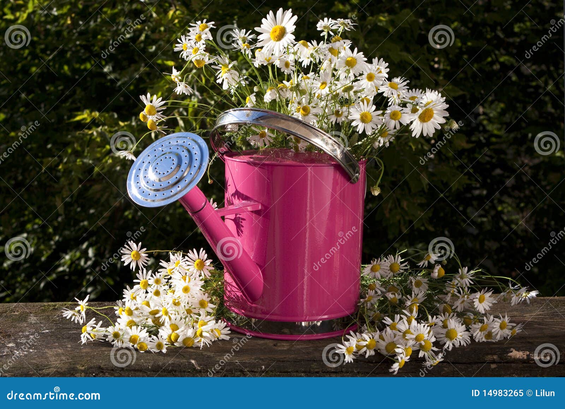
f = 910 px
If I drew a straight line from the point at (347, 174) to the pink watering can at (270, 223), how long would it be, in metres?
It comes to 0.104m.
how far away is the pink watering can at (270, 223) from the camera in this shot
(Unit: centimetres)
Around 103.4cm.
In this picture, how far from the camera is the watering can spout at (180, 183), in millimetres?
I'd estimate 965mm.
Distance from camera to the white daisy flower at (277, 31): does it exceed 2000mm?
No.
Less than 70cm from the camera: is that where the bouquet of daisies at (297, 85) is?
No.
